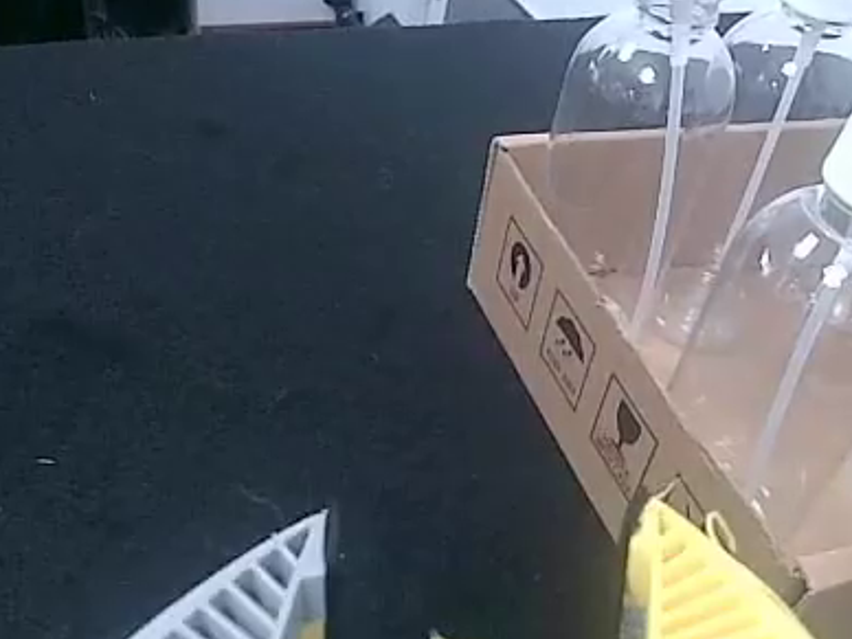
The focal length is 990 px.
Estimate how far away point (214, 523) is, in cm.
23.7
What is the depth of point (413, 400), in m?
0.28
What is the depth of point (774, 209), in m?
0.21
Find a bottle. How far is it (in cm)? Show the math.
Position in the image: (651, 71)
Edges: (572, 61), (725, 122)
Apparent span = √((725 − 572)² + (122 − 61)²) = 165 px
True span ≈ 4.2 cm
Depth = focal length × true span / apparent span = 990 × 4.2 / 165 = 25.2 cm
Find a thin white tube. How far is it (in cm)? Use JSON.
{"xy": [651, 290], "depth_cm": 28.0}
